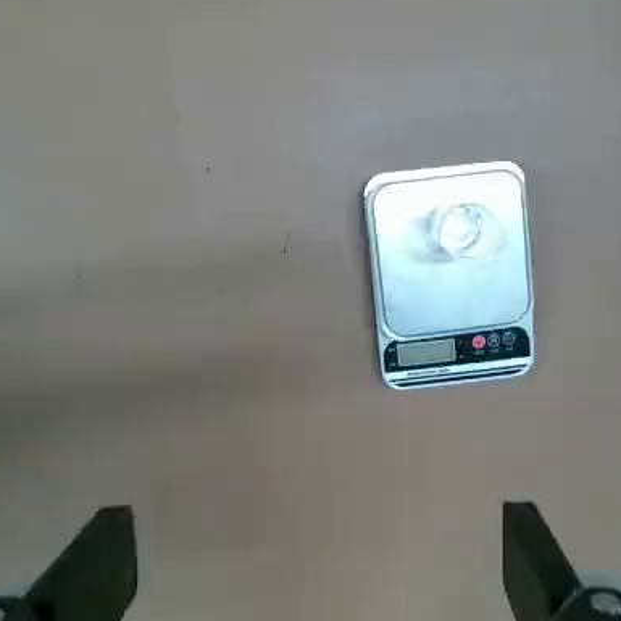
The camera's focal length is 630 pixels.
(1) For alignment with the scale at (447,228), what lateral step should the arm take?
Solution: right by 86 mm
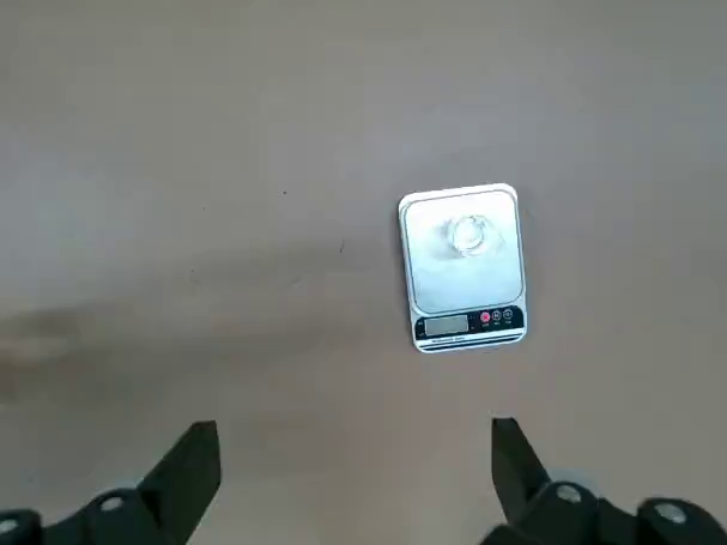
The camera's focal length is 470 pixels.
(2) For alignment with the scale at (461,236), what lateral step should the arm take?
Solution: right by 99 mm
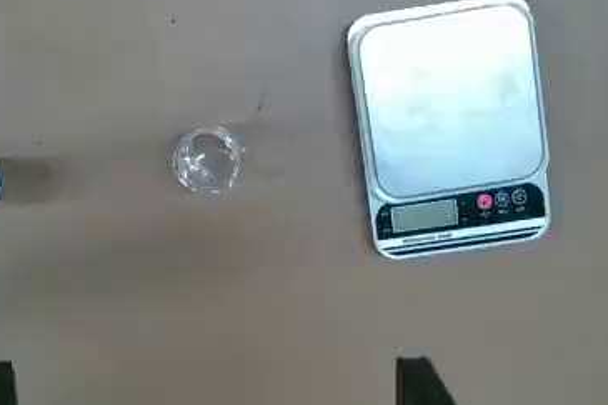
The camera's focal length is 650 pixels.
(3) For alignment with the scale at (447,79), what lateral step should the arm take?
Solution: right by 164 mm
